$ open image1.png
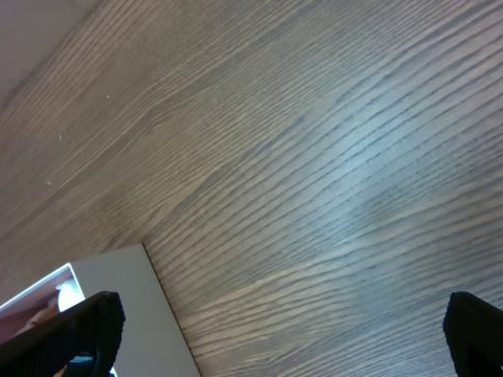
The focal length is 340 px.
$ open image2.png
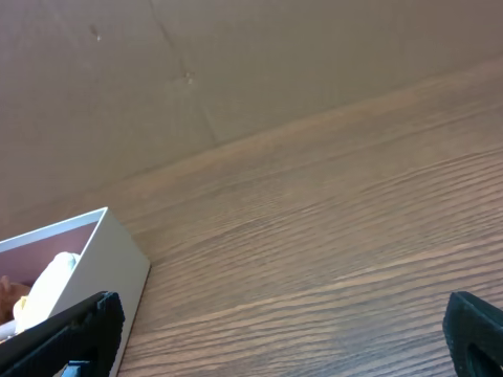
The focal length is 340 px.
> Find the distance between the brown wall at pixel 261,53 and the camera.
21.6 inches
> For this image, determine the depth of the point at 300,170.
18.5 inches
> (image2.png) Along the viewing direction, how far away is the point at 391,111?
20.3 inches
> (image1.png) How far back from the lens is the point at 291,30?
12.4 inches
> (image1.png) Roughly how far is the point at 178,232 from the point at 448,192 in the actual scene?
10.6 inches
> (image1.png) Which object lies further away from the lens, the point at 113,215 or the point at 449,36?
the point at 113,215
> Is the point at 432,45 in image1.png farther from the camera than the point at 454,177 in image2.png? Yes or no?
no
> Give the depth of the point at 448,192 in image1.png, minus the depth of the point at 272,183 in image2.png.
-8.1 inches
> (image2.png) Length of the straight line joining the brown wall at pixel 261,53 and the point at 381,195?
12.5 inches
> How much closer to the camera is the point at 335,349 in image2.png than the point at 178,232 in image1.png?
5.1 inches
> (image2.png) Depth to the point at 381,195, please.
14.5 inches
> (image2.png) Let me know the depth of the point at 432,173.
14.4 inches
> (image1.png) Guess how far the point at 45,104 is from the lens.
18.3 inches
